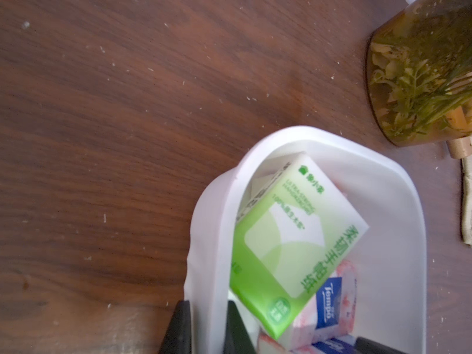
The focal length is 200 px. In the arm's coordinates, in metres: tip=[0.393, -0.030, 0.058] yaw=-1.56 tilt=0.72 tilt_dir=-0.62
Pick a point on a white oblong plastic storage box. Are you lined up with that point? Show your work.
White oblong plastic storage box: at (387, 256)
Spot straight below the gripper: (184, 280)
Error right in the image ≈ 0.146 m
Error up in the image ≈ 0.010 m
Image right, in the arm's axes = (cos(yaw), sin(yaw)) = (cos(-1.56), sin(-1.56)) = (0.011, -1.000)
Image up, in the arm's axes = (-sin(yaw), cos(yaw)) = (1.000, 0.011)
Move = error right * image right + error up * image up = 0.146 * (0.011, -1.000) + 0.010 * (1.000, 0.011) = (0.012, -0.146) m
New position = tip + move = (0.393, -0.030) + (0.012, -0.146) = (0.405, -0.176) m
Length of the move = sqrt(0.012^2 + (-0.146)^2) = 0.146 m
Lined up (within 0.02 m)? 0.146 >= 0.02, so no
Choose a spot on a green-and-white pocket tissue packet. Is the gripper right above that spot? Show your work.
Green-and-white pocket tissue packet: at (298, 227)
Spot straight below the gripper: (184, 280)
Error right in the image ≈ 0.037 m
Error up in the image ≈ 0.035 m
Image right, in the arm's axes = (cos(yaw), sin(yaw)) = (cos(-1.56), sin(-1.56)) = (0.011, -1.000)
Image up, in the arm's axes = (-sin(yaw), cos(yaw)) = (1.000, 0.011)
Move = error right * image right + error up * image up = 0.037 * (0.011, -1.000) + 0.035 * (1.000, 0.011) = (0.035, -0.037) m
New position = tip + move = (0.393, -0.030) + (0.035, -0.037) = (0.428, -0.067) m
Length of the move = sqrt(0.035^2 + (-0.037)^2) = 0.051 m
Lined up (within 0.02 m)? 0.051 >= 0.02, so no
